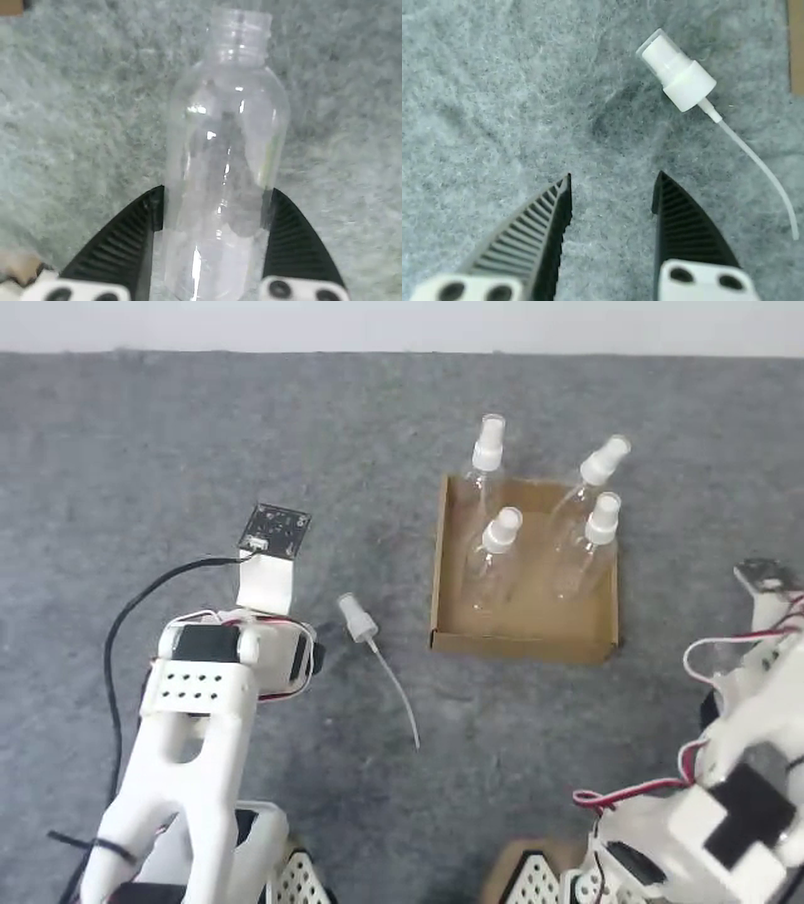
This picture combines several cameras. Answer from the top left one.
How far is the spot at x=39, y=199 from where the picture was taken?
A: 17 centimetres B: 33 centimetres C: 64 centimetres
A

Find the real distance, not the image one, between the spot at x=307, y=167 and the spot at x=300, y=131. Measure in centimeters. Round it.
2 centimetres

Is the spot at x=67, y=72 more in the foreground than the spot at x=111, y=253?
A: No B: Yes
A

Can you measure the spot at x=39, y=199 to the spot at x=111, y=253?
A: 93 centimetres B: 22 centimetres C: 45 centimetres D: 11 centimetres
D

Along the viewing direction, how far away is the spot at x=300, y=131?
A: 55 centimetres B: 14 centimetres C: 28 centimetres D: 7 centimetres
B

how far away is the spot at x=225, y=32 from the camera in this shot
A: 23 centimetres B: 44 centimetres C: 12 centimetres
C

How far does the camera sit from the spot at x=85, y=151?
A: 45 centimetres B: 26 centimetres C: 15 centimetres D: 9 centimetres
C

